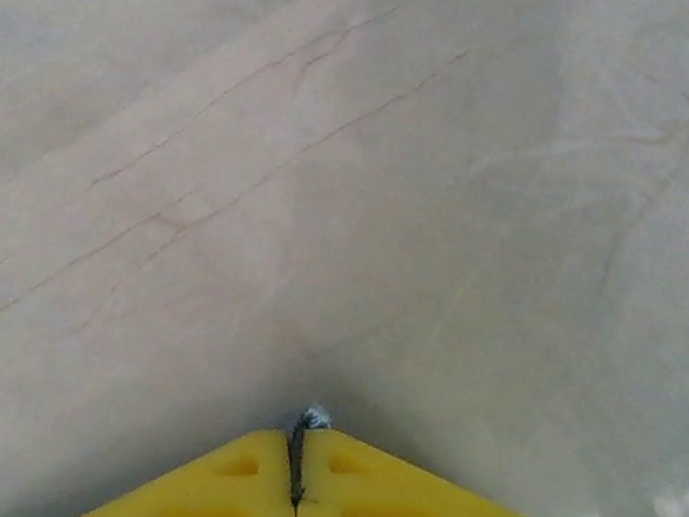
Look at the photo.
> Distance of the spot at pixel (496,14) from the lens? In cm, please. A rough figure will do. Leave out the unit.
9
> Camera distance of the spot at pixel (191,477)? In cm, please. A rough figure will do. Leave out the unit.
8
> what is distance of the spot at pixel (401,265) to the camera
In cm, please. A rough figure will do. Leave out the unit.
10
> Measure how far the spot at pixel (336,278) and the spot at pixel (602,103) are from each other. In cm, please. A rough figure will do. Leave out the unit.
4
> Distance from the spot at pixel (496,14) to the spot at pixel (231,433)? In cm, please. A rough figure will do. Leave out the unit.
8
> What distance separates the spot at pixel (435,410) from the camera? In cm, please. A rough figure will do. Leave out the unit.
11
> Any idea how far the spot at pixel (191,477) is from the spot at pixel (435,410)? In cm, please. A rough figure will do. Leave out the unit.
5
